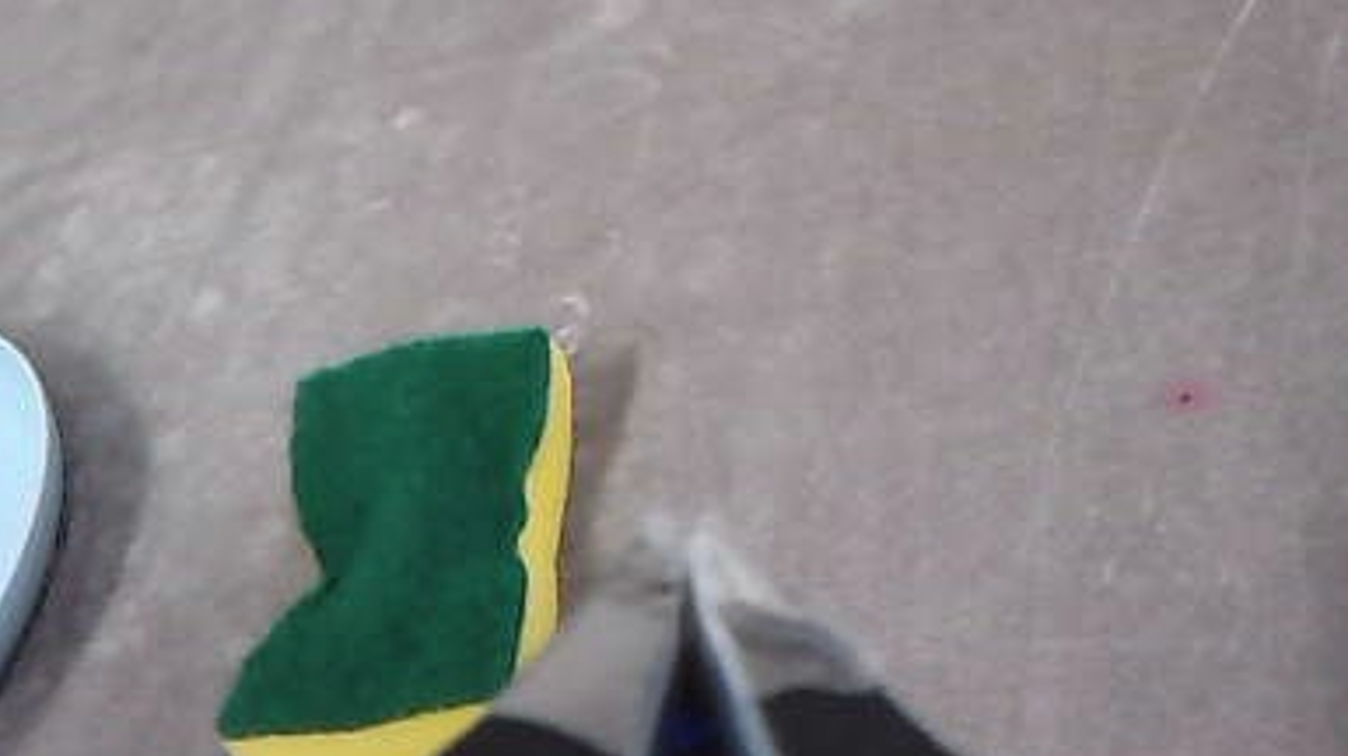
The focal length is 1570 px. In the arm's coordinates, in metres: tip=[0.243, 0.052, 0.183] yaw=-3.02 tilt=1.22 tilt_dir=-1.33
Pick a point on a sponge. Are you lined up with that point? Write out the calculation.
Sponge: at (418, 544)
Going straight down, the gripper lands: below the picture
Error right in the picture ≈ -0.105 m
Error up in the picture ≈ 0.129 m
Picture right, in the arm's axes = (cos(yaw), sin(yaw)) = (cos(-3.02), sin(-3.02)) = (-0.993, -0.121)
Picture up, in the arm's axes = (-sin(yaw), cos(yaw)) = (0.121, -0.993)
Move = error right × picture right + error up × picture up = -0.105 × (-0.993, -0.121) + 0.129 × (0.121, -0.993) = (0.120, -0.115) m
Target = tip + move = (0.243, 0.052) + (0.120, -0.115) = (0.363, -0.063) m
Distance to move = √(0.120² + (-0.115)²) = 0.166 m
Lined up (within 0.02 m)? 0.166 ≥ 0.02, so no
